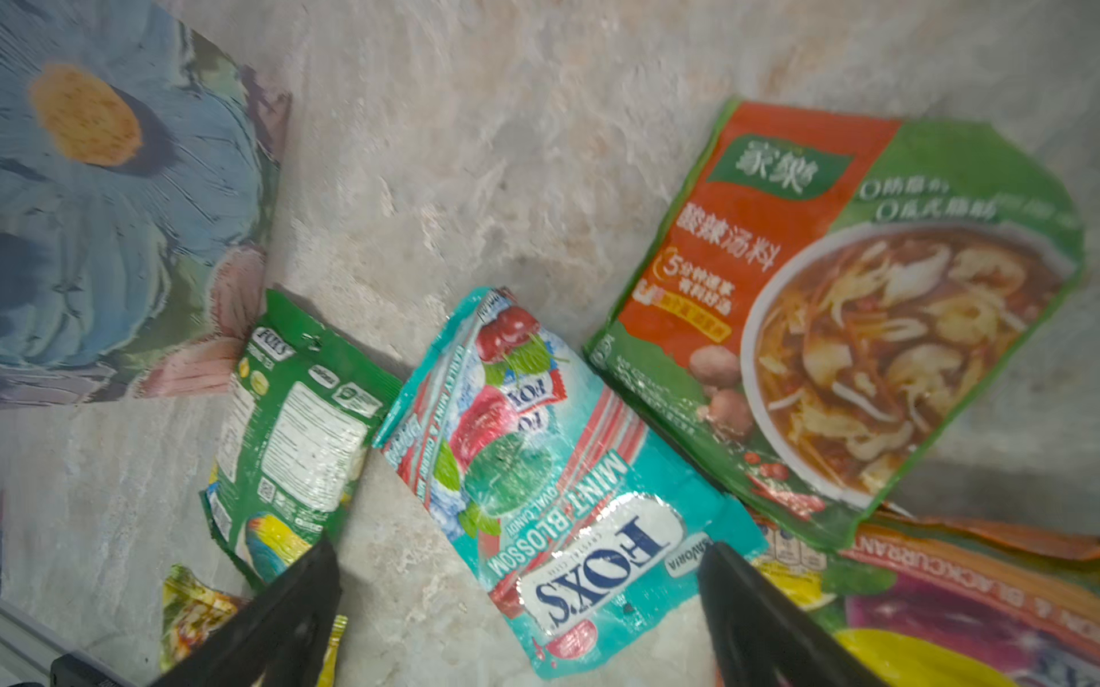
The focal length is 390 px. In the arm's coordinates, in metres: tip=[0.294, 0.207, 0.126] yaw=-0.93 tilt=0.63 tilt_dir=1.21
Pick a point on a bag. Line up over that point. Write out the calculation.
Bag: at (578, 518)
Spot straight below the gripper: (583, 476)
Offset right in the image ≈ -0.002 m
Offset up in the image ≈ -0.018 m
Image right, in the arm's axes = (cos(yaw), sin(yaw)) = (cos(-0.93), sin(-0.93)) = (0.598, -0.802)
Image up, in the arm's axes = (-sin(yaw), cos(yaw)) = (0.802, 0.598)
Move = offset right × image right + offset up × image up = -0.002 × (0.598, -0.802) + (-0.018) × (0.802, 0.598) = (-0.016, -0.009) m
New position = tip + move = (0.294, 0.207) + (-0.016, -0.009) = (0.278, 0.198) m
Distance to move = √((-0.016)² + (-0.009)²) = 0.018 m
Lined up before moving (within 0.02 m)? 0.018 < 0.02, so yes
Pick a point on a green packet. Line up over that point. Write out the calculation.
Green packet: at (311, 397)
Spot straight below the gripper: (583, 476)
Offset right in the image ≈ -0.163 m
Offset up in the image ≈ 0.028 m
Image right, in the arm's axes = (cos(yaw), sin(yaw)) = (cos(-0.93), sin(-0.93)) = (0.598, -0.802)
Image up, in the arm's axes = (-sin(yaw), cos(yaw)) = (0.802, 0.598)
Move = offset right × image right + offset up × image up = -0.163 × (0.598, -0.802) + 0.028 × (0.802, 0.598) = (-0.075, 0.147) m
New position = tip + move = (0.294, 0.207) + (-0.075, 0.147) = (0.219, 0.354) m
Distance to move = √((-0.075)² + 0.147²) = 0.165 m
Lined up before moving (within 0.02 m)? 0.165 ≥ 0.02, so no
